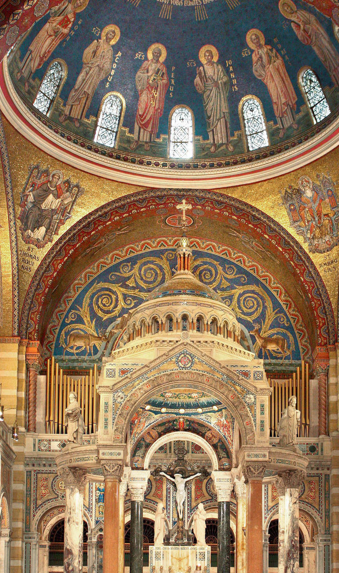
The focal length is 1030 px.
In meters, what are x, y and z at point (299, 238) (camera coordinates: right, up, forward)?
(4.99, 1.85, 39.47)

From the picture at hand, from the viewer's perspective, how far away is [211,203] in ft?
131

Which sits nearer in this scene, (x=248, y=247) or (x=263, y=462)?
(x=263, y=462)

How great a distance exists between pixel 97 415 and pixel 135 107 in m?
12.0

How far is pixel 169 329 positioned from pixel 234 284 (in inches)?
284

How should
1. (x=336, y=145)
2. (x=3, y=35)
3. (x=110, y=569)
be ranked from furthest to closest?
(x=336, y=145)
(x=110, y=569)
(x=3, y=35)

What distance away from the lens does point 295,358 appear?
136 ft

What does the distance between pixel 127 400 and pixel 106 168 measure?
33.5ft

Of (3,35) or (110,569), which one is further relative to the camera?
(110,569)

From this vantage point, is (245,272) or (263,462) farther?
(245,272)

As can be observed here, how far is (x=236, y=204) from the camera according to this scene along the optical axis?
1559 inches

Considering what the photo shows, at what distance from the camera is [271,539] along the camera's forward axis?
135ft

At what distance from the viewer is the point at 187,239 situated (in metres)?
38.0

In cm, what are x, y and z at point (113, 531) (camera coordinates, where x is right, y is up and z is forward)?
(-171, -744, 3149)

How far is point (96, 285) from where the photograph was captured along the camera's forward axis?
42143mm

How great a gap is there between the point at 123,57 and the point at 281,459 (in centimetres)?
1588

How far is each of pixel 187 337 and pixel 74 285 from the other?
35.0 ft

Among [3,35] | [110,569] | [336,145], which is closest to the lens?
[3,35]

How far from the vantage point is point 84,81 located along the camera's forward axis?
125 feet

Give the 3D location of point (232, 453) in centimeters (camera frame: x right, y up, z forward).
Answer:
(220, -585, 3616)

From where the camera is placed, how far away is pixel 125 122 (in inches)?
1567

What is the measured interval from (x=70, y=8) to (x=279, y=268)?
1328 centimetres

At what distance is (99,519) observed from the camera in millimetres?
39501
